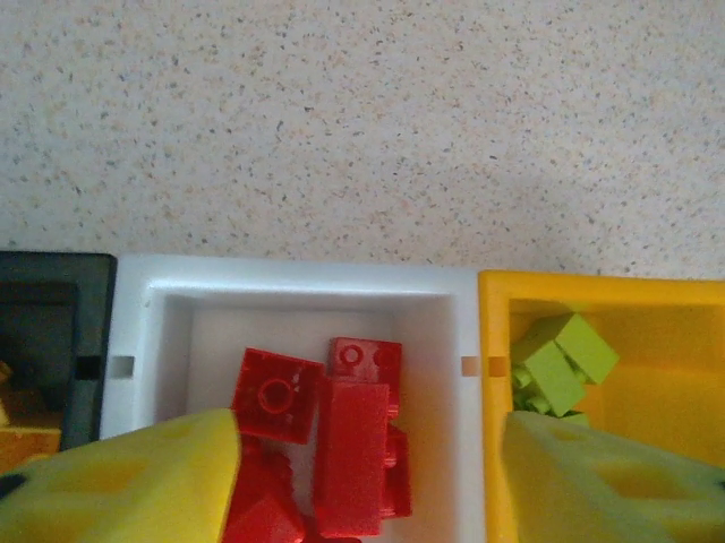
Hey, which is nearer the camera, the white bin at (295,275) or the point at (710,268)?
the white bin at (295,275)

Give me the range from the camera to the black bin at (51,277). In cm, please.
13.1 cm

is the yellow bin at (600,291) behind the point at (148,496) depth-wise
yes

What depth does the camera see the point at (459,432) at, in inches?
5.9 in

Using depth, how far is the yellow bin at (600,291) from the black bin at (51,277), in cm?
18.9 cm

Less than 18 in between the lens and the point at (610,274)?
yes

